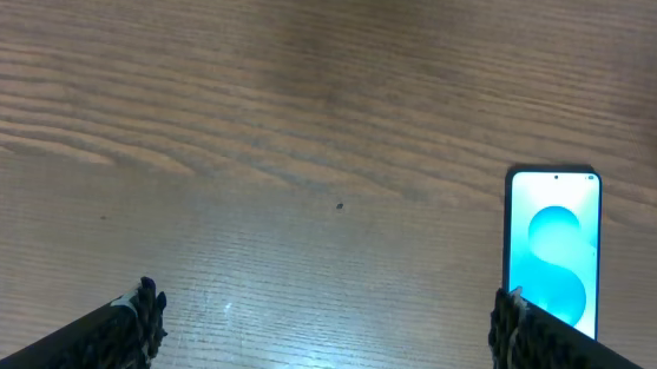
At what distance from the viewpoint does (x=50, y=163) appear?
28.5cm

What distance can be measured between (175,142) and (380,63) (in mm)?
169

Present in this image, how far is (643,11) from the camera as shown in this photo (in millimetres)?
310

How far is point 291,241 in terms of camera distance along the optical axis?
296 mm

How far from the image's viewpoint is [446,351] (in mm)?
305

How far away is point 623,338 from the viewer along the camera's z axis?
0.31m

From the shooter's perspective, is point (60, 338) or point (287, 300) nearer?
point (60, 338)

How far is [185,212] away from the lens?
0.29 meters

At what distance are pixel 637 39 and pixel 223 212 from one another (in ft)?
1.19

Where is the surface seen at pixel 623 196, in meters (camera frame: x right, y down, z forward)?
(0.243, 0.010, 0.311)

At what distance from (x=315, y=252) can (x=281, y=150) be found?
83 mm

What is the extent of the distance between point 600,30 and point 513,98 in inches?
3.70

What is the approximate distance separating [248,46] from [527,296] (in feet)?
0.96

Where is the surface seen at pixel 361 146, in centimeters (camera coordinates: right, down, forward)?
(2.6, -2.9, 29.8)

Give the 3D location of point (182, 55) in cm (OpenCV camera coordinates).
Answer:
(-11.1, -9.8, 28.9)

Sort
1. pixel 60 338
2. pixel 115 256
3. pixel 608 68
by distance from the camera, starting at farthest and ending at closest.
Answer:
1. pixel 608 68
2. pixel 115 256
3. pixel 60 338

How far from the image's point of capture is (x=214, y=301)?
293 mm

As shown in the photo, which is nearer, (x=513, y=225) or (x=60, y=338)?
(x=60, y=338)

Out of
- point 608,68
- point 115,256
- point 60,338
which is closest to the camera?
point 60,338

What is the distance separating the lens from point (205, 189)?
292mm

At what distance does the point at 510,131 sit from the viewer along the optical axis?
1.000 feet

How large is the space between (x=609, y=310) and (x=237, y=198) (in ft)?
1.03
